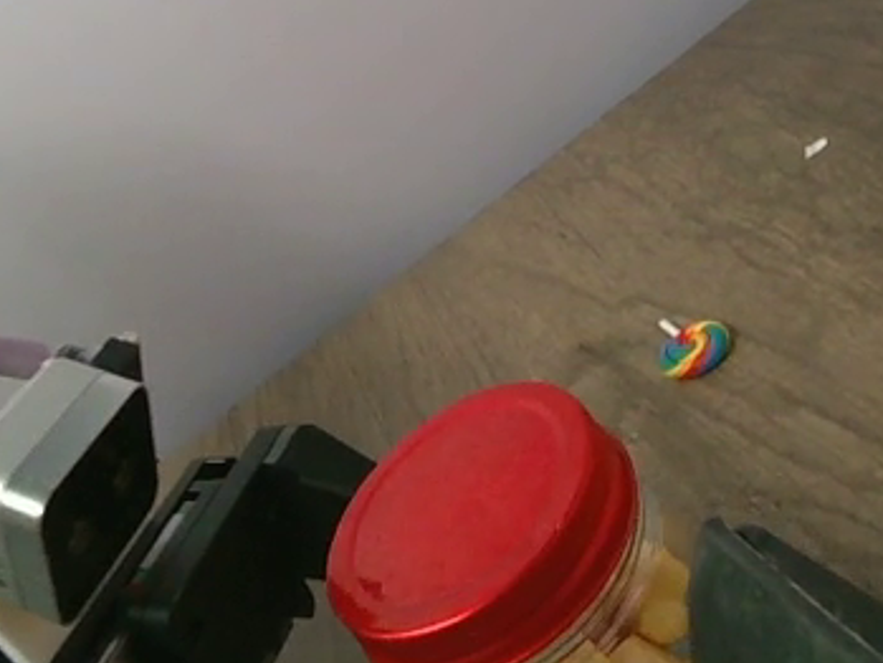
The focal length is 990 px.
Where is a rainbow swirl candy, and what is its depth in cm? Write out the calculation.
Pixel: (702, 347)
Edges: (666, 376), (726, 325)
Span in the image = sqrt((726 - 666)^2 + (376 - 325)^2) = 79 px
Physical span ≈ 3.0 cm
Distance from the camera = focal length * physical span / span in the image = 990 * 3.0 / 79 = 37.6 cm
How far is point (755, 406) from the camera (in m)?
0.338
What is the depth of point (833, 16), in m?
0.520
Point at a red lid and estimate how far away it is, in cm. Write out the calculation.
Pixel: (487, 530)
Edges: (362, 642), (603, 431)
Span in the image = sqrt((603 - 362)^2 + (642 - 431)^2) = 320 px
Physical span ≈ 5.9 cm
Distance from the camera = focal length * physical span / span in the image = 990 * 5.9 / 320 = 18.3 cm
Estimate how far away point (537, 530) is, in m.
0.172
